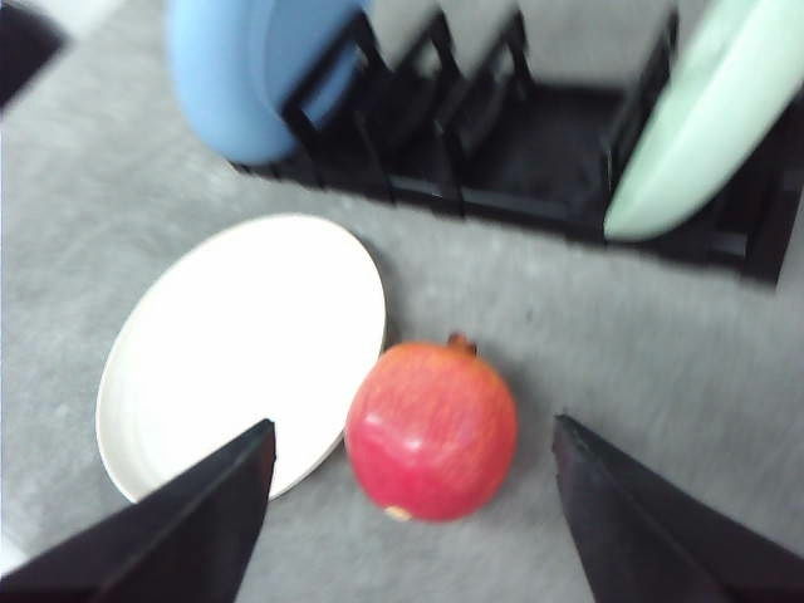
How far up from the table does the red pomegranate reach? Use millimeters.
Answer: I'd say 71 millimetres.
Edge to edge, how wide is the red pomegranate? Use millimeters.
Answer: Approximately 75 millimetres.
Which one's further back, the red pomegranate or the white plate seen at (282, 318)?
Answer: The white plate is farther.
